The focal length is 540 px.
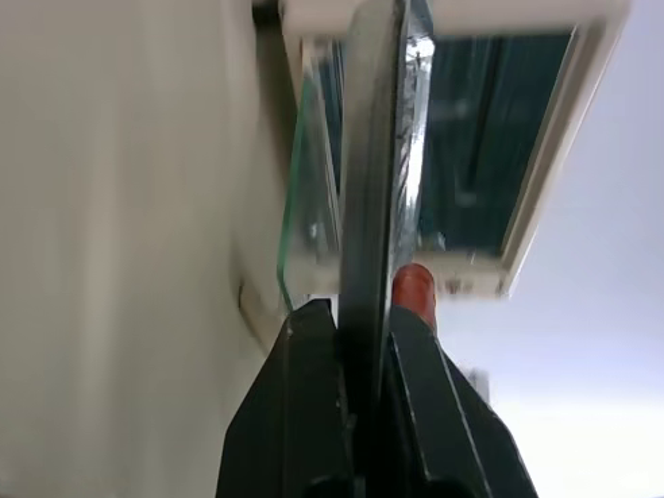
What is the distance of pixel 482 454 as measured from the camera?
0.060 metres

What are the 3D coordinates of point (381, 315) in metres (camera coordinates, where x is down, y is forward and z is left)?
(0.008, 0.068, -0.006)

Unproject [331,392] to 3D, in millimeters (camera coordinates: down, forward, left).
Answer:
(17, 63, 0)

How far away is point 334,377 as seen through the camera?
65 millimetres

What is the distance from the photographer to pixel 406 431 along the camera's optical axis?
6.0cm

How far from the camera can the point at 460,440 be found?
5.9 centimetres

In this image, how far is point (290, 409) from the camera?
6.1cm

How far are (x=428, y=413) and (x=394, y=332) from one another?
0.014 meters

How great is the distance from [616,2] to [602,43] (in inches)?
0.92

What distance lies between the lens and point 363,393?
0.067 meters

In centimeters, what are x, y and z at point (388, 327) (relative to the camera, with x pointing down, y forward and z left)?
(1.1, 7.2, -0.7)

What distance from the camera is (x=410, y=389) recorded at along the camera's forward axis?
6.3 centimetres

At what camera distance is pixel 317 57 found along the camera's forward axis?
300 millimetres

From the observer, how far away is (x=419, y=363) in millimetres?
67
